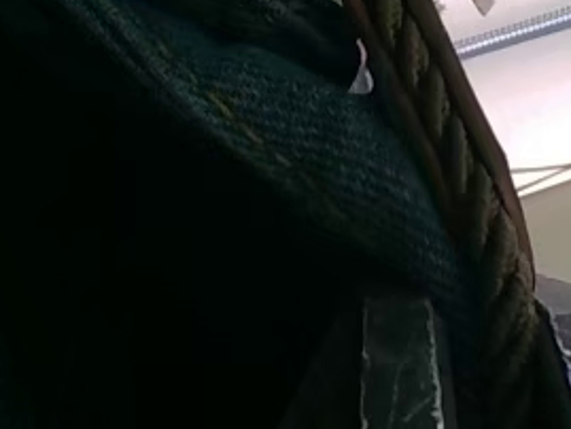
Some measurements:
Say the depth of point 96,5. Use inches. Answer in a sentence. The estimated depth of point 96,5 from the camera is 3.3 in.
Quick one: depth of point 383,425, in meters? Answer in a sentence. Point 383,425 appears at a camera distance of 0.066 m.
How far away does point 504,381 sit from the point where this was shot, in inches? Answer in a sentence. Measured from the camera, point 504,381 is 3.0 in away.
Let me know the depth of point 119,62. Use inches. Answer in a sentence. The distance between the lens and point 119,62 is 3.3 in.
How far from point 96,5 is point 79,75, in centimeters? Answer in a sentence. Measured point to point, point 79,75 and point 96,5 are 0.8 cm apart.
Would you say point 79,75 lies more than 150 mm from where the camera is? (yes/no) No.
